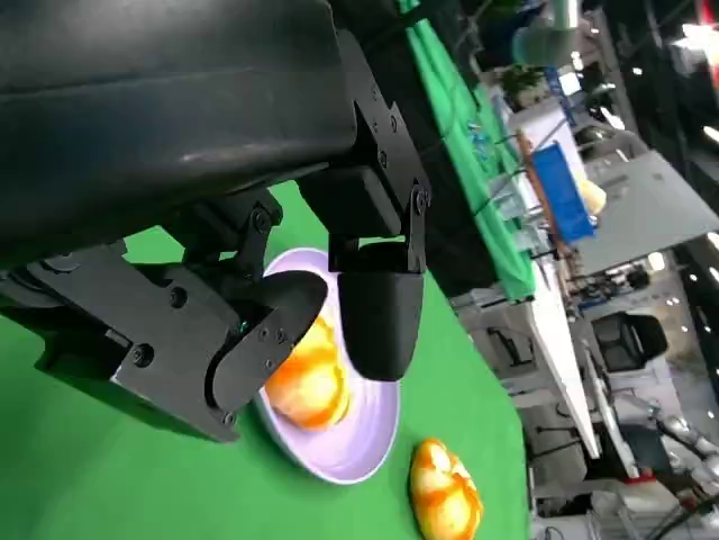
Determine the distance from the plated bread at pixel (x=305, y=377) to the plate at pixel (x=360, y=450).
0.115 meters.
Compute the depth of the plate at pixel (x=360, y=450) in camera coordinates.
0.376 meters.
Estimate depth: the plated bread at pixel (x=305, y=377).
0.302 meters.
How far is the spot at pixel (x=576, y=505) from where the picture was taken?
2.419 meters.
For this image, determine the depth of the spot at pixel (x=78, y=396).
0.212 meters.
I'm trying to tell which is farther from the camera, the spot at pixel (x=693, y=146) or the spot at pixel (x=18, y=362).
The spot at pixel (x=693, y=146).
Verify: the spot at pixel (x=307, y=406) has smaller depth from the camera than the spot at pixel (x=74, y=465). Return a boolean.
False
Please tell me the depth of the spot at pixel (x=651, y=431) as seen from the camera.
2.274 meters.
